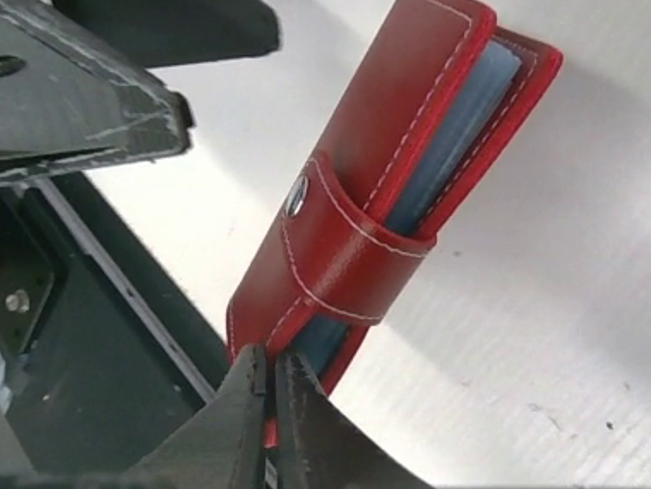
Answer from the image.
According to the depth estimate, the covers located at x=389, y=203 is 12.4 cm from the camera.
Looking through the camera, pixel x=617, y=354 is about 20.6 cm away.
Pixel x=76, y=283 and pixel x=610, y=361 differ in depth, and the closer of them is pixel x=610, y=361.
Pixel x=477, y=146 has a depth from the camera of 12.1 cm.
